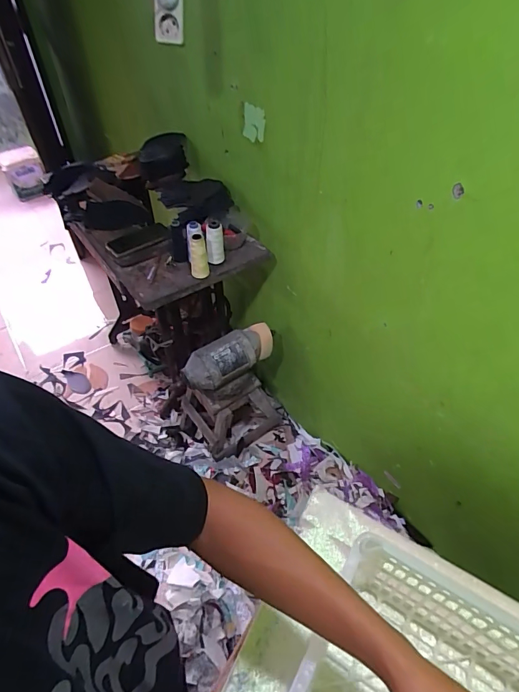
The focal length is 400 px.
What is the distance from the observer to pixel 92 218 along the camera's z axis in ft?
3.857

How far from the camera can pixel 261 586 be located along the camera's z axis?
1.226ft

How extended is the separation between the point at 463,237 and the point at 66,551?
2.301 ft

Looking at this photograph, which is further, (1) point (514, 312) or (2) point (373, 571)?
(1) point (514, 312)

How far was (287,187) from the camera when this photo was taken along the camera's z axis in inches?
41.96

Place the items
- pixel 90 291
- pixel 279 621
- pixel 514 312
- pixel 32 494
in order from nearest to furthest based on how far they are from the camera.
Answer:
pixel 32 494 → pixel 279 621 → pixel 514 312 → pixel 90 291

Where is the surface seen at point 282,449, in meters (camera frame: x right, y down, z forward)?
(0.085, 0.377, 1.476)

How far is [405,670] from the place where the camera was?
32.8cm

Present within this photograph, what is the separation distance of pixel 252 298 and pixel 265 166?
471 millimetres

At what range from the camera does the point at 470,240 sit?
67.0 centimetres

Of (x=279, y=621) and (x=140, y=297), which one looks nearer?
(x=279, y=621)

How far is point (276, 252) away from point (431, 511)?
2.705 feet

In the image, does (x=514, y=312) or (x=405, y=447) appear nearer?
(x=514, y=312)

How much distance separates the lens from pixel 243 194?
4.002 feet

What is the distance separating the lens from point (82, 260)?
228.0 centimetres

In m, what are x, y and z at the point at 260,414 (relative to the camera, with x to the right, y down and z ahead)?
(0.004, 0.266, 1.560)

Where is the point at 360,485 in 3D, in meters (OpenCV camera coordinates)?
(0.316, 0.437, 1.267)

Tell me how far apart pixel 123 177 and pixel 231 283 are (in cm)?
51.8

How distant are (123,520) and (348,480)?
1.084m

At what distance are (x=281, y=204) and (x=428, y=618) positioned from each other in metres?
0.967

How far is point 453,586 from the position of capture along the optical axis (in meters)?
0.446

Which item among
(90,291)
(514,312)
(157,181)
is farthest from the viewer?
(90,291)

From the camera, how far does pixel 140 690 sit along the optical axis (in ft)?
1.250
